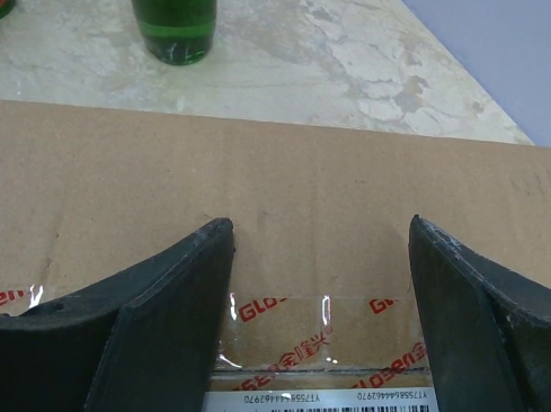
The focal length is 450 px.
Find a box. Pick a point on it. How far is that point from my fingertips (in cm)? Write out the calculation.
Where the fingertips would meet: pixel (315, 228), depth ≈ 14.9 cm
Box: pixel (67, 195), depth ≈ 14.7 cm
Ahead = object depth - fingertip depth = 14.7 - 14.9 = -0.2 cm
Right of the fingertips ≈ -8.3 cm
Down from the fingertips ≈ -1.1 cm
Distance = √(ahead² + right² + down²) = √((-0.2)² + (-8.3)² + (-1.1)²) = 8.4 cm
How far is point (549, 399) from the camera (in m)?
0.06
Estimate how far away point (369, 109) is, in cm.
41.6
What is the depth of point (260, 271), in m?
0.14
